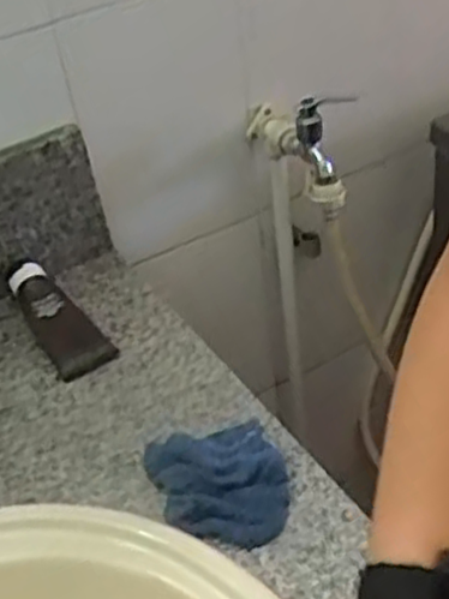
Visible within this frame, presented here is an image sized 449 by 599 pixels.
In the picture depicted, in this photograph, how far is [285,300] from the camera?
1195 millimetres

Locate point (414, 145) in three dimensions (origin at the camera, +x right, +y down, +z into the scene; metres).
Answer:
(0.249, -0.200, 1.153)

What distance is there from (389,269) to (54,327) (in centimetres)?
55.4

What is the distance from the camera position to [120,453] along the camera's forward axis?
750mm

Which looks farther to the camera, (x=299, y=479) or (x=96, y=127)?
(x=96, y=127)

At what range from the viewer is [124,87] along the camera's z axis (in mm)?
931

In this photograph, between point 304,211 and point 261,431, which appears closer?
point 261,431

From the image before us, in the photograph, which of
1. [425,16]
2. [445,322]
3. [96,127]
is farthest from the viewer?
[425,16]

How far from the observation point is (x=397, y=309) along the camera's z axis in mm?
1277

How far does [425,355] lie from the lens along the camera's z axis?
435 millimetres

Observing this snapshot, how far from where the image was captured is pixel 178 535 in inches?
26.43

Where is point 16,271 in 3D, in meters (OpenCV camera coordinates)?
(-0.212, -0.028, 0.904)

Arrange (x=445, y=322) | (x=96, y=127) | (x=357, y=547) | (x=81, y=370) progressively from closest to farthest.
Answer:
1. (x=445, y=322)
2. (x=357, y=547)
3. (x=81, y=370)
4. (x=96, y=127)

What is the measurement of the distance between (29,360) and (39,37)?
314mm

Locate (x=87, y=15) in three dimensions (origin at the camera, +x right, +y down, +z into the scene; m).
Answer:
(-0.129, -0.268, 0.846)

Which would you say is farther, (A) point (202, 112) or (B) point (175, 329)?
(A) point (202, 112)

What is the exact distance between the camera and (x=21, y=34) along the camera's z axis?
0.84 meters

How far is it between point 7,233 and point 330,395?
58.7cm

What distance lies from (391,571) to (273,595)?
0.806ft

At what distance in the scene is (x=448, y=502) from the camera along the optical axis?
42.1 cm

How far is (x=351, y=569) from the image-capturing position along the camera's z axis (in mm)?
639

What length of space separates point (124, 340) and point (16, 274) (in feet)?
0.44

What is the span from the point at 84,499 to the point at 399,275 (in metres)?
0.68
